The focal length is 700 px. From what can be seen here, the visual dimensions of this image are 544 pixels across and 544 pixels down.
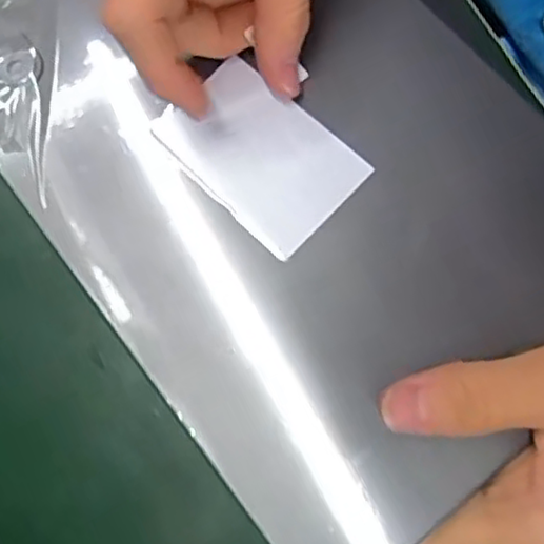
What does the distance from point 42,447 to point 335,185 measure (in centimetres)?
15.6

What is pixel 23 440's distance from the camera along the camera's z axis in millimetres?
288

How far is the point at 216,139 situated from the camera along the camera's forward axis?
25.9 centimetres

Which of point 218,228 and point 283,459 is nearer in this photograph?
point 283,459

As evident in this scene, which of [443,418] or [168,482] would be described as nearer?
[443,418]

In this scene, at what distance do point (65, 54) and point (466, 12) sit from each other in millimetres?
178

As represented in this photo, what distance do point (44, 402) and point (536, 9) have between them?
0.969 ft

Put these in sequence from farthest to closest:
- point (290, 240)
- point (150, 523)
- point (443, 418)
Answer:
point (150, 523), point (290, 240), point (443, 418)

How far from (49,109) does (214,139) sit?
0.07 metres

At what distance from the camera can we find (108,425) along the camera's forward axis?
287mm

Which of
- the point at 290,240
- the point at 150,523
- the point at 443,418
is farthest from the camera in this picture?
the point at 150,523

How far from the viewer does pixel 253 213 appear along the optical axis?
252 mm

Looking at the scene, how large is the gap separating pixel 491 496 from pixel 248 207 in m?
0.12

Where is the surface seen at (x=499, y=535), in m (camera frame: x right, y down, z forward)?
(0.068, 0.079, 0.216)

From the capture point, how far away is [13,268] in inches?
11.76

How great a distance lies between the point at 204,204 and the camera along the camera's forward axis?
0.856 feet

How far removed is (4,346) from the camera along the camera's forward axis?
0.971 ft

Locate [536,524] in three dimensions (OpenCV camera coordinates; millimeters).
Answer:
(77, 73, 210)

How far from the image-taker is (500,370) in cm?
21.7

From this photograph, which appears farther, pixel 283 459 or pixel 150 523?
pixel 150 523

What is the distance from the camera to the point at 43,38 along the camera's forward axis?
27.6cm

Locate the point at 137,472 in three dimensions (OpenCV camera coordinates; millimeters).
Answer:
(-53, 78, 283)

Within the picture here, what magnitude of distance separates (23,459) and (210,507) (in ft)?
0.25
